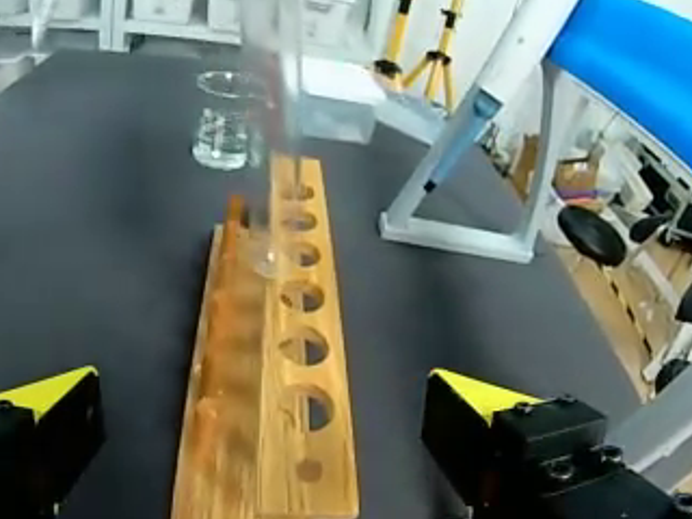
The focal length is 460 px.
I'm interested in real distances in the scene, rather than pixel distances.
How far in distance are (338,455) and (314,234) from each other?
128 millimetres

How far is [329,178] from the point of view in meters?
0.473

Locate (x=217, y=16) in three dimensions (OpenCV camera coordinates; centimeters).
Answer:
(-48.3, -95.9, 156.6)

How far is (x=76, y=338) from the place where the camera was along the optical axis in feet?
0.805

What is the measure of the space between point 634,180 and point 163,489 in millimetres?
3021

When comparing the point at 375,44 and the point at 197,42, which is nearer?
the point at 197,42

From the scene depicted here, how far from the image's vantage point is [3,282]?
25.3 cm

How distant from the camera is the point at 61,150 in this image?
0.389 meters

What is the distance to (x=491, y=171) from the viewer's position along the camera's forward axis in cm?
60.5

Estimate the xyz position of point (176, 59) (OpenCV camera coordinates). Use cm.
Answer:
(-27.2, -32.8, 66.0)

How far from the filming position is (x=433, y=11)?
2.108 meters

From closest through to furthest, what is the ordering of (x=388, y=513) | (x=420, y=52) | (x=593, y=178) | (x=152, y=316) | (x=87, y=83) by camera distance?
(x=388, y=513) → (x=152, y=316) → (x=87, y=83) → (x=593, y=178) → (x=420, y=52)

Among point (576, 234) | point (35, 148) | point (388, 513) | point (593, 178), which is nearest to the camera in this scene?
point (388, 513)

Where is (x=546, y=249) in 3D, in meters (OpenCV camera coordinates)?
(0.227, -0.006, 0.481)

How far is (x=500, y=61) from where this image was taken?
0.900 feet

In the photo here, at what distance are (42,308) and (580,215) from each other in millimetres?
1728

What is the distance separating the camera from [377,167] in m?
0.519

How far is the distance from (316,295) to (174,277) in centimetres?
14.2

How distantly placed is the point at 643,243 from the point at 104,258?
157.9 cm

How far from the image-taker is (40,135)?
39.8cm

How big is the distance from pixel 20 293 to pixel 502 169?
8.850 feet

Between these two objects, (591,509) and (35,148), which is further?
(35,148)

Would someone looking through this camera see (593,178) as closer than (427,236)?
No
